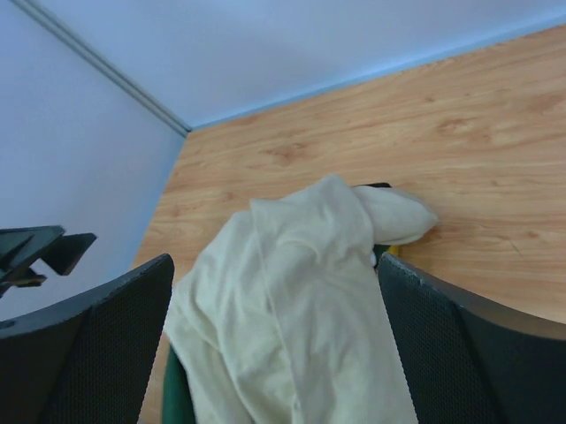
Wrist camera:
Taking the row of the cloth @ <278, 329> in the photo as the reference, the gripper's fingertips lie above it.
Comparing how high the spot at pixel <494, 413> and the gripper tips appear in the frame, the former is lower.
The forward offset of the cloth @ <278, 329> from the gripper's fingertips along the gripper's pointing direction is 1.7 inches.
